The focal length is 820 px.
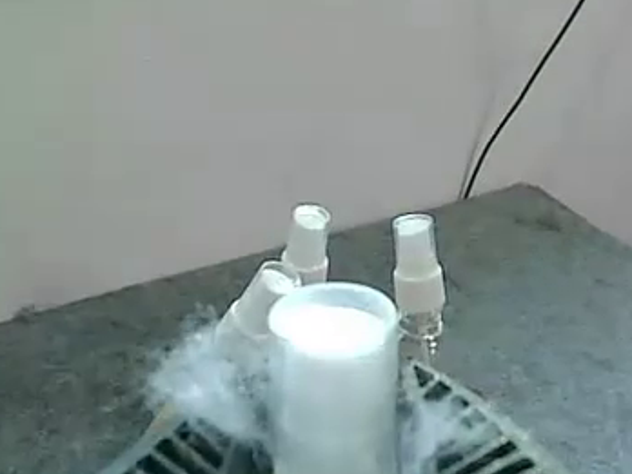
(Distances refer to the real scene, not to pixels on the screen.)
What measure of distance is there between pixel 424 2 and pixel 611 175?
0.34 metres

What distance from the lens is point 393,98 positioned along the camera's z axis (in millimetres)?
627

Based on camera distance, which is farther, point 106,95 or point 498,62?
point 498,62

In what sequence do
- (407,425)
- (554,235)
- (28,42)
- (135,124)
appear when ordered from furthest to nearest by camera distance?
(554,235) → (135,124) → (28,42) → (407,425)

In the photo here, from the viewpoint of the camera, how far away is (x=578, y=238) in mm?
712

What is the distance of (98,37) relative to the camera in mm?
468

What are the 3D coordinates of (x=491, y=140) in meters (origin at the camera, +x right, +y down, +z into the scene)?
(0.152, -0.083, 0.710)

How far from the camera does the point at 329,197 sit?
639mm

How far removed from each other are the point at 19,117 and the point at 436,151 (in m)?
0.35

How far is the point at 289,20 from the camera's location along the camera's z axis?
0.54 m

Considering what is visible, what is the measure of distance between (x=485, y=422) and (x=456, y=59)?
0.57m

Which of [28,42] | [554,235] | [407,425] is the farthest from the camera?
[554,235]

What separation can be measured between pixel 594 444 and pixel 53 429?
0.31 metres

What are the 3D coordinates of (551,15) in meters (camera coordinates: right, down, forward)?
(0.199, -0.187, 0.696)

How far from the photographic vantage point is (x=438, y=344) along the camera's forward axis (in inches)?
21.75

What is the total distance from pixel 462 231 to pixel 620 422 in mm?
246

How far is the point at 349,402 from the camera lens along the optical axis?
4.44 inches

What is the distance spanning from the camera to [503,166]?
0.73m

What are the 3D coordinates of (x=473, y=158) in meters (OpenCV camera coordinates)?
(0.137, -0.068, 0.716)

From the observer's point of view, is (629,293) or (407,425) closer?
(407,425)

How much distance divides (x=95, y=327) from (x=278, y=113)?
190 millimetres

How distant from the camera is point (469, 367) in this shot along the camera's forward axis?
53.0 cm
